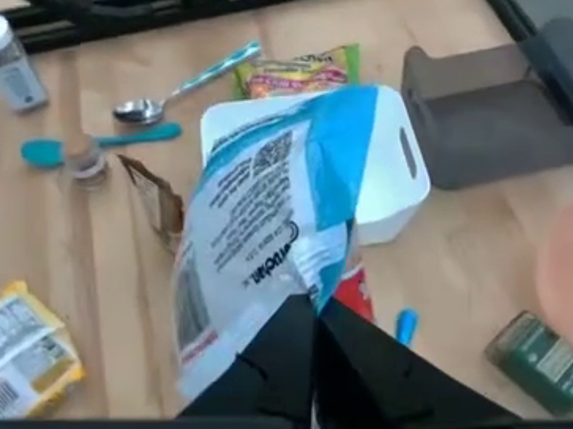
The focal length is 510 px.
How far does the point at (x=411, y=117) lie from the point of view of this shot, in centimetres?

56.0 cm

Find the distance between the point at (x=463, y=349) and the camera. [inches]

17.9 in

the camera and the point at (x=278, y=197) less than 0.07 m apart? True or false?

false

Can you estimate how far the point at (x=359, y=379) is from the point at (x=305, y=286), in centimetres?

3.4 cm

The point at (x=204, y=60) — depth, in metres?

0.638 m

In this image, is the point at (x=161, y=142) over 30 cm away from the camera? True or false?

true

